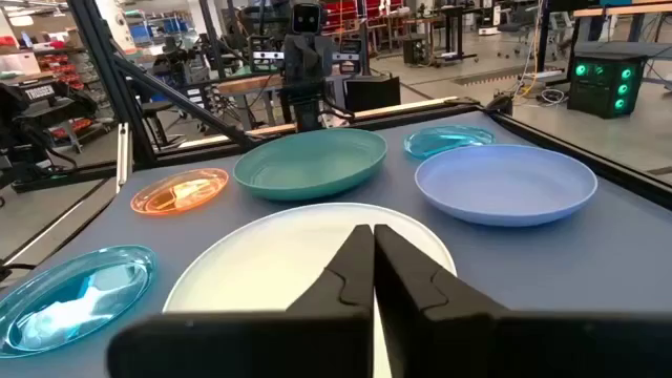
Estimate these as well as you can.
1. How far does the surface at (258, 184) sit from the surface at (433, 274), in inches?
Somewhere around 19.8 inches.
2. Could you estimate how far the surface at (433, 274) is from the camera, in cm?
Looks like 7.1 centimeters.
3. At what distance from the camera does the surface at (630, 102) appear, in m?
Depth: 2.786 meters.
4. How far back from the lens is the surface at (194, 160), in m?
0.707 meters, roughly.
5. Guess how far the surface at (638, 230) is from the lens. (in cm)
Around 32.6 centimeters.
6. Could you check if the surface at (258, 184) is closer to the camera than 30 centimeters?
no
